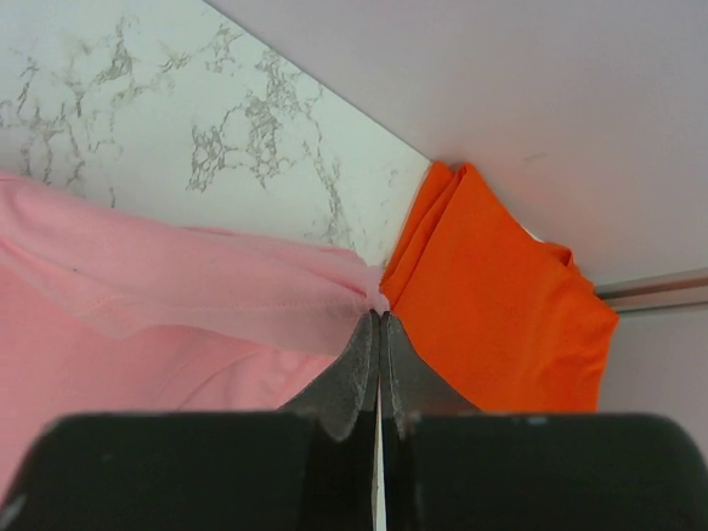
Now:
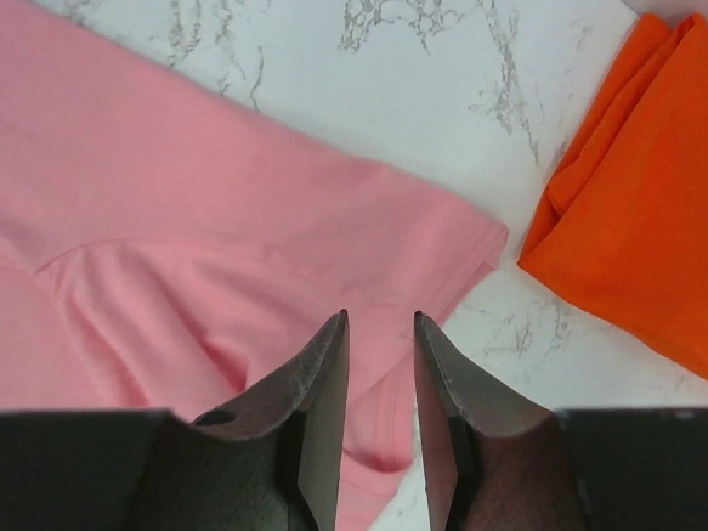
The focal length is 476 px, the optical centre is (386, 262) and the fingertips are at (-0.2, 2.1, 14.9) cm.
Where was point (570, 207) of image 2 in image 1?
[393, 310]
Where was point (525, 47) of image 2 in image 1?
[347, 186]
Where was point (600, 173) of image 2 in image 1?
[413, 282]
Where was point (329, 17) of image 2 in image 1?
[178, 164]
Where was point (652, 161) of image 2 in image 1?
[451, 270]
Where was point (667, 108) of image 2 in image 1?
[457, 231]
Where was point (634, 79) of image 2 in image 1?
[432, 209]
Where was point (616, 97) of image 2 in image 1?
[420, 223]
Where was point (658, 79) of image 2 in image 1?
[448, 209]
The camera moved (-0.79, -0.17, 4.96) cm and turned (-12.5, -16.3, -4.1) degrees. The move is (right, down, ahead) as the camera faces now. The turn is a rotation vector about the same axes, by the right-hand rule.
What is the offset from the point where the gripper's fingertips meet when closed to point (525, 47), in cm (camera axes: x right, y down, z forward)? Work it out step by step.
In image 1: (347, 186)
Lens distortion: small
Without the rotation = (347, 186) rotated by (12.5, 16.3, 4.1) degrees = (496, 73)
Parallax in x = 496 - 525 = -29 px
Pixels from centre = 496 - 386 = 110 px
Depth = (focal length × move right - pixels from centre × move ahead) / parallax = (476 × (-0.79) - 110 × 4.96) / (-29) = (-376.04 - 545.6) / (-29) = -921.64 / (-29) = 31.8 cm
Right of the camera = (x - centre x) × depth / focal length = (525 - 386) × 31.8 / 476 = 9.3 cm
Down from the camera = (y - centre y) × depth / focal length = (47 - 262) × 31.8 / 476 = -14.4 cm
Offset = (right, down, depth) - fingertips = (9.3, -14.4, 31.8) - (-0.2, 2.1, 14.9) = (9.5, -16.5, 16.9) cm
Between the fingers? no
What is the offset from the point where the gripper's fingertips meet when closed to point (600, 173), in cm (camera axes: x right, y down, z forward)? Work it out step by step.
In image 1: (413, 282)
Lens distortion: small
Without the rotation = (413, 282) rotated by (12.5, 16.3, 4.1) degrees = (559, 182)
Parallax in x = 559 - 600 = -41 px
Pixels from centre = 559 - 386 = 173 px
Depth = (focal length × move right - pixels from centre × move ahead) / parallax = (476 × (-0.79) - 173 × 4.96) / (-41) = (-376.04 - 858.08) / (-41) = -1234.12 / (-41) = 30.1 cm
Right of the camera = (x - centre x) × depth / focal length = (600 - 386) × 30.1 / 476 = 13.5 cm
Down from the camera = (y - centre y) × depth / focal length = (173 - 262) × 30.1 / 476 = -5.6 cm
Offset = (right, down, depth) - fingertips = (13.5, -5.6, 30.1) - (-0.2, 2.1, 14.9) = (13.7, -7.7, 15.2) cm
Between the fingers? no
